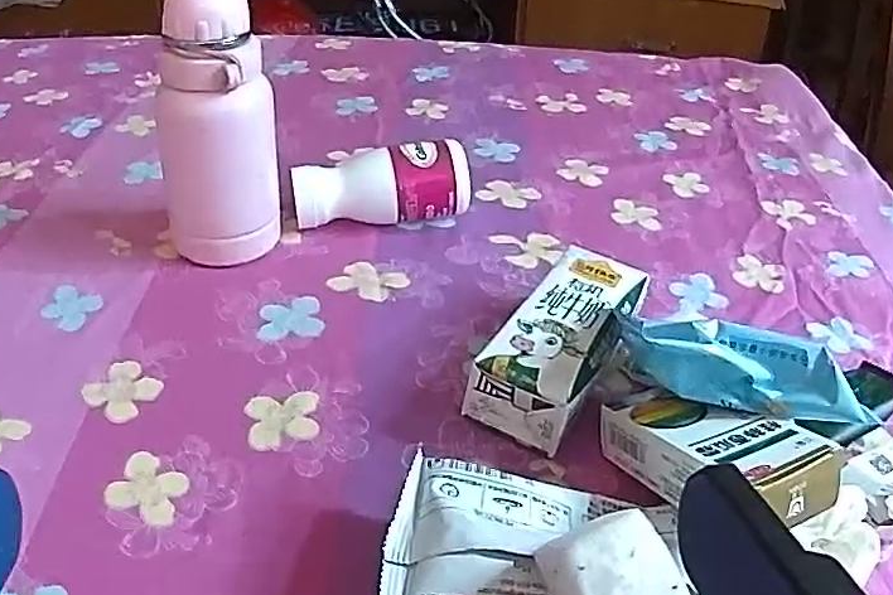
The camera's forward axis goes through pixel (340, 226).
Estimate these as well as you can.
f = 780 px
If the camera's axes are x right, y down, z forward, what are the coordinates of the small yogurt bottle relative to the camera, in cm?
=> [2.6, -3.9, 47.0]
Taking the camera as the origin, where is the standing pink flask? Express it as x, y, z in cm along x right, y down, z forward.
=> [-6.7, -6.5, 40.9]
